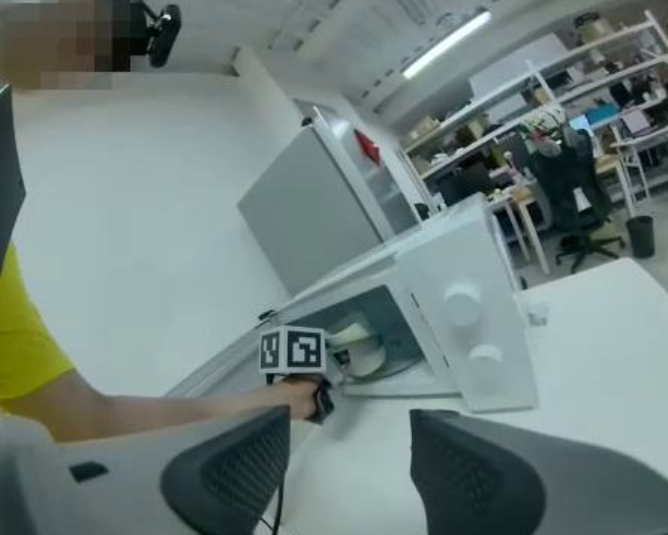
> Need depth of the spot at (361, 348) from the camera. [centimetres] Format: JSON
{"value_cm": 34.1}
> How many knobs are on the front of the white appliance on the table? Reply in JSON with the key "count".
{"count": 2}
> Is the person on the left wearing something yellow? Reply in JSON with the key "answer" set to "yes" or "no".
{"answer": "yes"}
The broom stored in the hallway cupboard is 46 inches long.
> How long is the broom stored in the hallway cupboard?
The broom is 46 inches long.
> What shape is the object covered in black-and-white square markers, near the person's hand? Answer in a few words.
A cube
